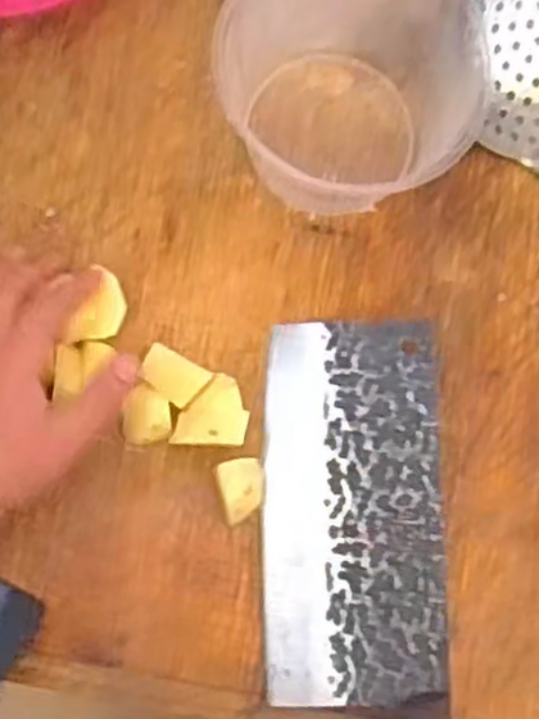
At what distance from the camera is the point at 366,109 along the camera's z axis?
558 mm

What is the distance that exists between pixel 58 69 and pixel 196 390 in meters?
0.211

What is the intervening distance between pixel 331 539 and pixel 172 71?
0.941 ft

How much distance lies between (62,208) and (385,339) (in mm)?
198

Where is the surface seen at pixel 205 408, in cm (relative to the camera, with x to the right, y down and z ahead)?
(-3.4, 2.7, 48.3)

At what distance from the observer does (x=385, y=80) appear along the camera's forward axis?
55.9 cm

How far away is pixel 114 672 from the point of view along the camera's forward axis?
1.560ft

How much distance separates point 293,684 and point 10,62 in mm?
388

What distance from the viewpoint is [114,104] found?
0.543 meters

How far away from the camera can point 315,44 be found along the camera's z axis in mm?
547

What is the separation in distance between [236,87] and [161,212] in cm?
8.1

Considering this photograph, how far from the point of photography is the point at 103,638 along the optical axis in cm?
47.3

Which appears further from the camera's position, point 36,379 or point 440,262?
point 440,262

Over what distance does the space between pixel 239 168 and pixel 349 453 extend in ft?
0.584

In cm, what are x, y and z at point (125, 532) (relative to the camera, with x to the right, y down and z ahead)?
(-7.9, 9.5, 48.8)

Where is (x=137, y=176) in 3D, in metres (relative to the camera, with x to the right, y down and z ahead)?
(-0.076, -0.104, 0.535)

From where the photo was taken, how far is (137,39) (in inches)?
21.71

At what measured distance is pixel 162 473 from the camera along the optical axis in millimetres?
500

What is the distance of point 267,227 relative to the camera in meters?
0.534

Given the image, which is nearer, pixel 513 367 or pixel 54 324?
pixel 54 324

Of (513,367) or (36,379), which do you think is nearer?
(36,379)
